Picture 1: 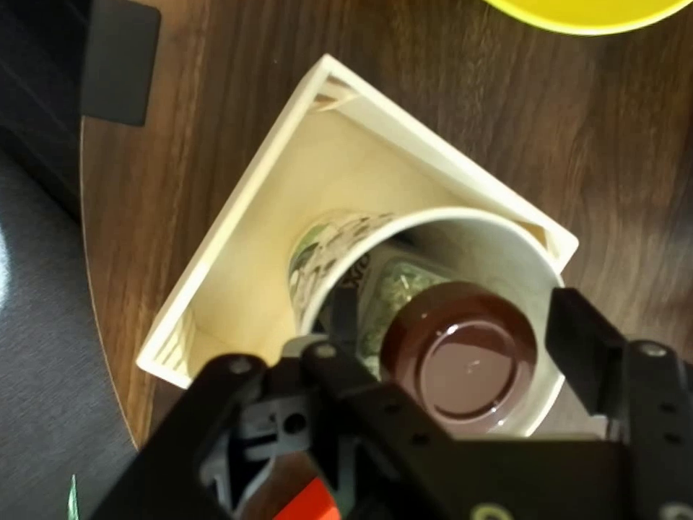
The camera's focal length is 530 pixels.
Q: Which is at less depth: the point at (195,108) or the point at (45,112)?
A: I'd say the point at (195,108).
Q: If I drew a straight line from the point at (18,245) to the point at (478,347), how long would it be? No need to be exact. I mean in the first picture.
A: About 89 cm, straight-line.
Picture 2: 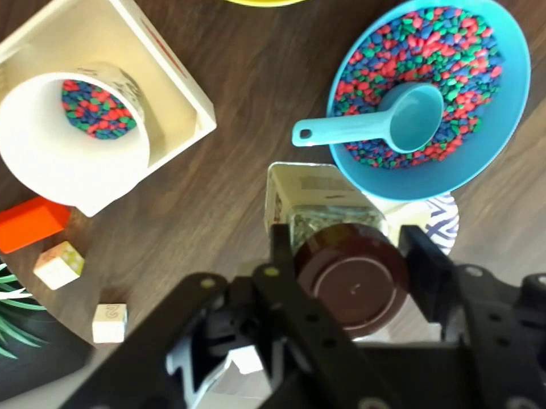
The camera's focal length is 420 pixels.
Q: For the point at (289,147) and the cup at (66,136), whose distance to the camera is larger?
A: The point at (289,147), it's more distant.
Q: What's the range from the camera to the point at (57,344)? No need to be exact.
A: 120 cm, roughly.
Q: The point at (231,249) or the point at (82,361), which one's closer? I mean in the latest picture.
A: The point at (231,249), it seems.
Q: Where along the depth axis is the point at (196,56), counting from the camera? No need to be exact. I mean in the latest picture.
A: 36 cm from the camera.
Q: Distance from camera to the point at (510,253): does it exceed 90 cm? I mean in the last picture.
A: No.
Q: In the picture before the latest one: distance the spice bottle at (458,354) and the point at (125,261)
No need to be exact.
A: It's about 17 cm.
